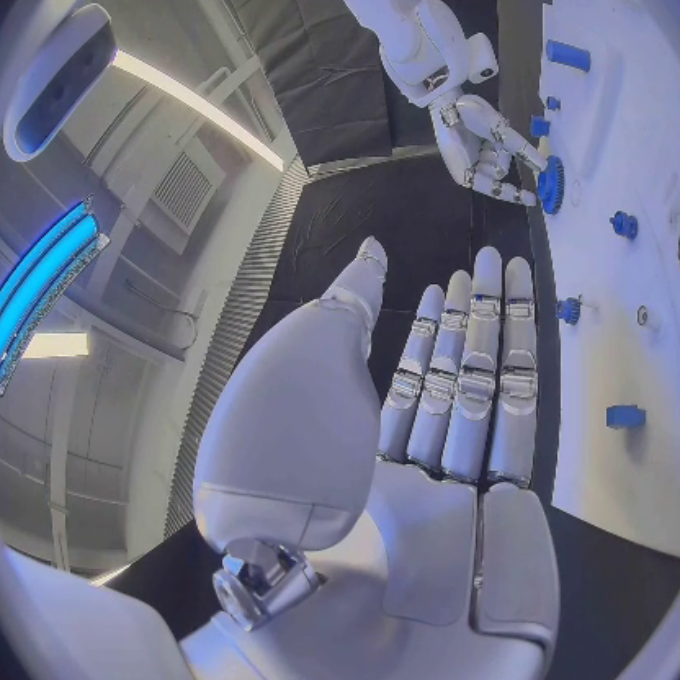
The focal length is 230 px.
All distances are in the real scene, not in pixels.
* **Euclidean pixel column 255, row 115–pixel column 187, row 345:** 2.20 metres
* **point-to-point distance pixel column 180, row 293–pixel column 183, row 445:** 1.40 metres
* **measured distance pixel column 195, row 375 to pixel column 214, row 164:** 1.83 metres
* **camera proximity pixel column 195, row 375 vs pixel column 214, row 164:** pixel column 195, row 375
* **pixel column 187, row 345/pixel column 183, row 445 farther from lens:** pixel column 187, row 345
